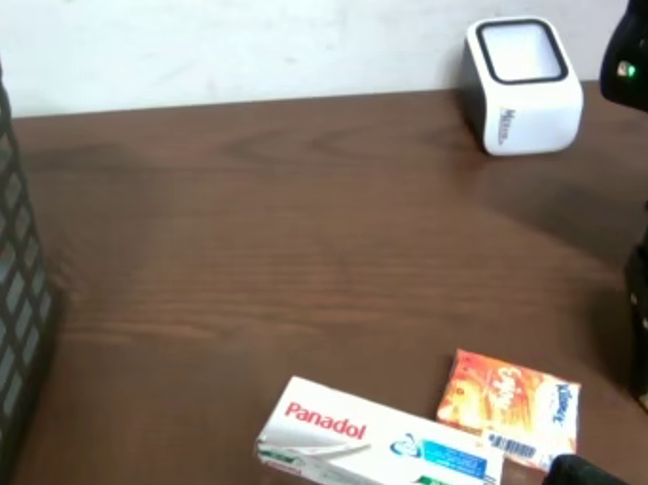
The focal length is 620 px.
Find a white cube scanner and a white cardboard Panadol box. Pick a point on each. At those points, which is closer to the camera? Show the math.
White cube scanner: at (520, 86), depth: about 53.6 cm
White cardboard Panadol box: at (400, 461), depth: about 33.0 cm
Compare the depths: 33.0 < 53.6
Answer: white cardboard Panadol box
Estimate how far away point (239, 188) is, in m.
0.557
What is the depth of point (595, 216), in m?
0.502
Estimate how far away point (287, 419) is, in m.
0.354
